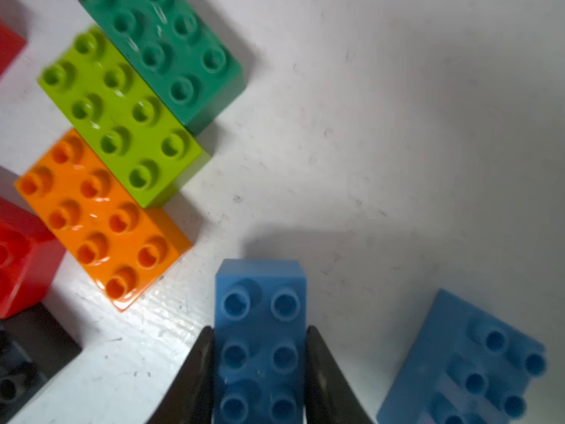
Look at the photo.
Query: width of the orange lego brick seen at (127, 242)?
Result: 3.1 cm.
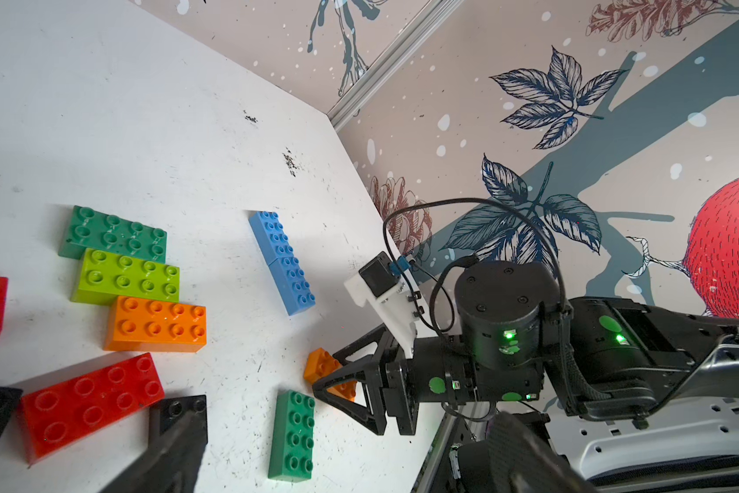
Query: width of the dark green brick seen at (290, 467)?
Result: 3.5 cm.
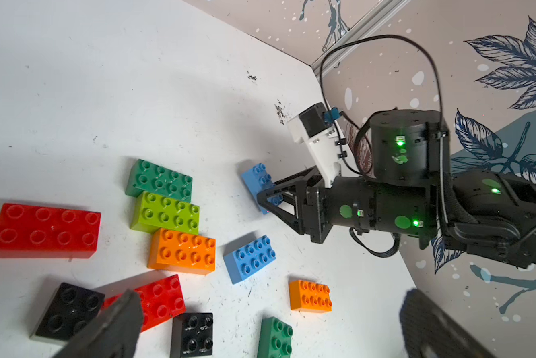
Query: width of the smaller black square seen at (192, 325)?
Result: 3.5 cm.
